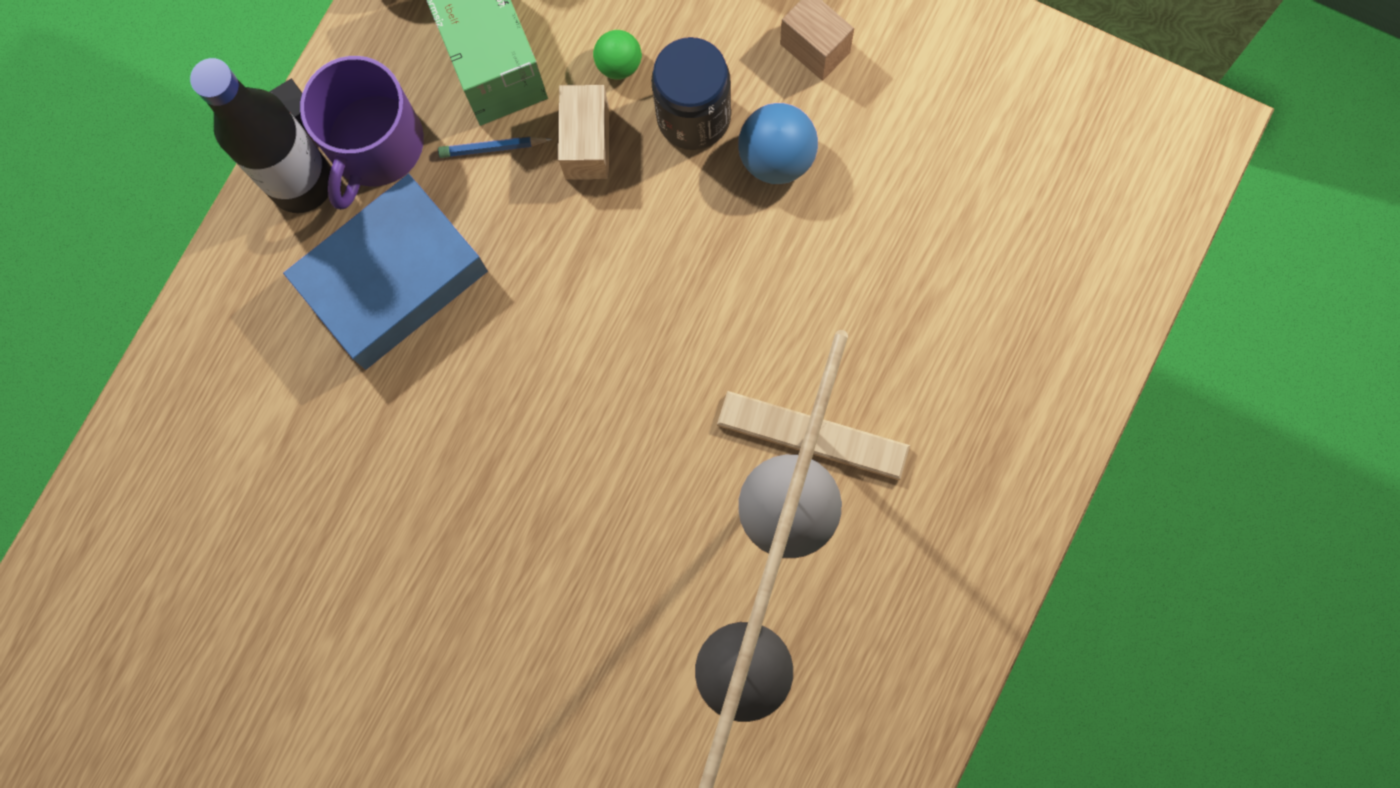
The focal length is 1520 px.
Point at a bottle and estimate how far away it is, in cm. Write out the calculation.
Location: (263, 139)
Endpoints: (232, 159), (286, 109)
Size in pixels = √((286 - 232)² + (159 - 109)²) = 74 px
Real size ≈ 5.8 cm
Distance = focal length × real size / size in pixels = 1520 × 5.8 / 74 = 119.1 cm
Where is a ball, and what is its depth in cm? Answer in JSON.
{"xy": [761, 676], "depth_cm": 99.3}
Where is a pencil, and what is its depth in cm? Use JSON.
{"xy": [490, 146], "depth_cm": 133.5}
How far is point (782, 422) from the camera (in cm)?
127.9
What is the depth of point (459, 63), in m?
1.273
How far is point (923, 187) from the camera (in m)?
1.327
